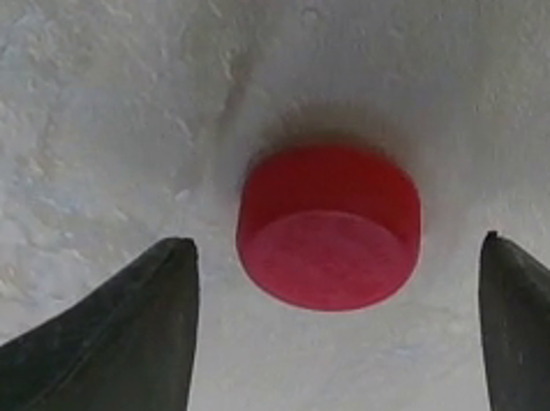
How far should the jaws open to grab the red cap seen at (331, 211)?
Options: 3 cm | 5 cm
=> 3 cm
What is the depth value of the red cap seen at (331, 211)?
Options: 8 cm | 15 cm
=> 15 cm
